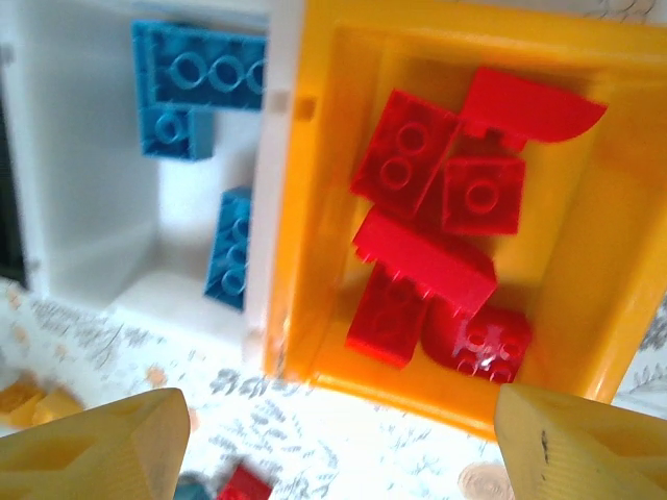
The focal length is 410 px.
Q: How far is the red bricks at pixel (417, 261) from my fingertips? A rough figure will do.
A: 9 centimeters
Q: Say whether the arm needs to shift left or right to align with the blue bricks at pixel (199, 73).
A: left
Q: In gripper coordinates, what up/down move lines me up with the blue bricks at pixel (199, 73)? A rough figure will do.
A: up by 7 centimeters
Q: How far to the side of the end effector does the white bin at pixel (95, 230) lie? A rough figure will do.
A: left by 12 centimeters
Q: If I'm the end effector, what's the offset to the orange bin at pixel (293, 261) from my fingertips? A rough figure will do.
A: left by 2 centimeters, up by 1 centimeter and forward by 6 centimeters
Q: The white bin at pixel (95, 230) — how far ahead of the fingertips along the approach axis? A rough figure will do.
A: 12 centimeters
